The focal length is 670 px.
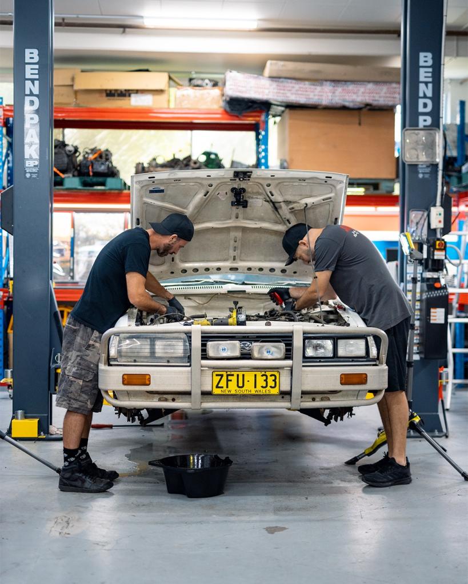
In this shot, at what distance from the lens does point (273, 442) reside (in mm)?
4859

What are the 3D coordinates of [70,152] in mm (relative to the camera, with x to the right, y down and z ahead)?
(-1965, -1683, 8102)

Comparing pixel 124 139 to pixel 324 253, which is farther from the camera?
pixel 124 139

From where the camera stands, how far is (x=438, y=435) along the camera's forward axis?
5.02 metres

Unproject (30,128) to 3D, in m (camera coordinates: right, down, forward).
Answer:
(-1.46, -1.17, 4.82)

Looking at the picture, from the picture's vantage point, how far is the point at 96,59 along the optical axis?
937 cm

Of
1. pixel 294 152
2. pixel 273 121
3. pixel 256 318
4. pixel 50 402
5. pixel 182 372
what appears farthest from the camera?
pixel 273 121

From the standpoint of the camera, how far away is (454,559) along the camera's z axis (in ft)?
8.86

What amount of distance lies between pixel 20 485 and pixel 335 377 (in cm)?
184

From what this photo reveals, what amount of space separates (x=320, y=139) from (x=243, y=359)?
511 cm

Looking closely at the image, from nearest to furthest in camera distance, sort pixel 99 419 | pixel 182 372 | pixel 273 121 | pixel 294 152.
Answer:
pixel 182 372, pixel 99 419, pixel 294 152, pixel 273 121

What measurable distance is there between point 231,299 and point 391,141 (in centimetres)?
414

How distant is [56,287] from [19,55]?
3.61m

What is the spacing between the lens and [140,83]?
8305mm

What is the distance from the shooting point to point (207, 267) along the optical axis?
4.94 m

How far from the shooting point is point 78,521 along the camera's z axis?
123 inches

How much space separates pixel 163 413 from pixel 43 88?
8.14ft

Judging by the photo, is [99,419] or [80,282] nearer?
[99,419]

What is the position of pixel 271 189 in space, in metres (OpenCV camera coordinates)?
(0.25, -0.67, 4.44)

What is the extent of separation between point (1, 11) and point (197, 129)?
2.76 metres

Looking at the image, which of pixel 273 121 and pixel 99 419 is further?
pixel 273 121

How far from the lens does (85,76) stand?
8219 millimetres

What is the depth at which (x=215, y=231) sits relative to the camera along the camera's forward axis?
4.82 meters
